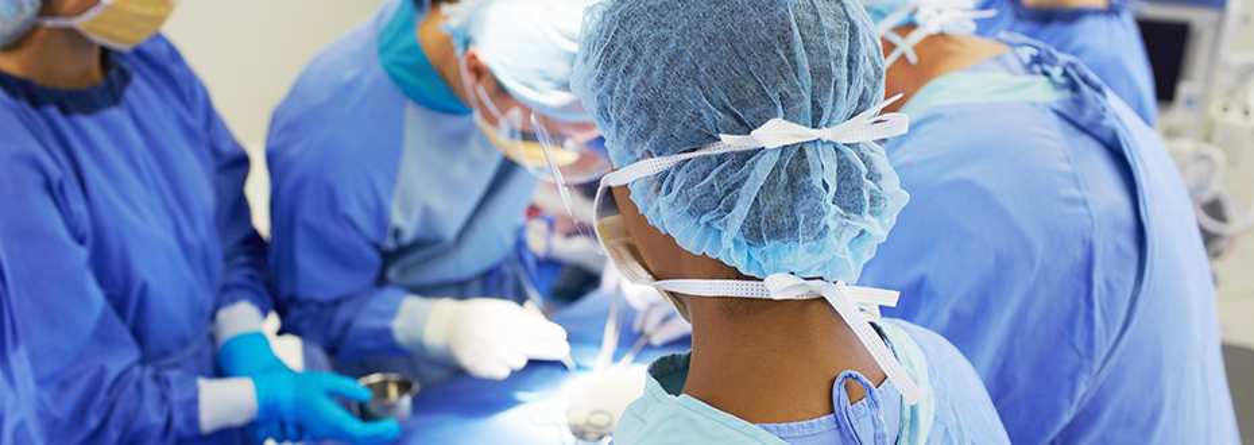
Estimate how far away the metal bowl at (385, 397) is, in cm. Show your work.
Edges: (360, 382), (417, 382)
True size ≈ 12.2 cm
Size in pixels = 417 - 360 = 57 px
Focal length ≈ 800 px
Distance = focal length × true size / size in pixels = 800 × 12.2 / 57 = 171.2 cm
